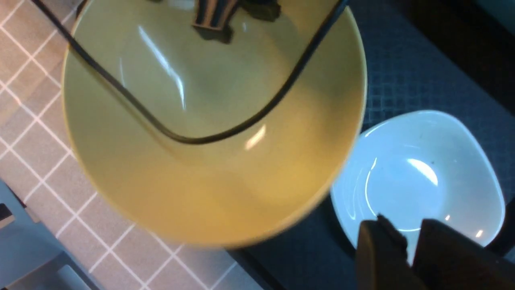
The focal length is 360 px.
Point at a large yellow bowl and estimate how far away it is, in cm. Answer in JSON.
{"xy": [213, 161], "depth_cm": 32.9}
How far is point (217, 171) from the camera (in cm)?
32.3
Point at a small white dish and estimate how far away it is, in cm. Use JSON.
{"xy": [418, 172], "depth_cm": 31.5}
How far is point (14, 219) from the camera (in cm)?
54.8
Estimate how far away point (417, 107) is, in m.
0.325
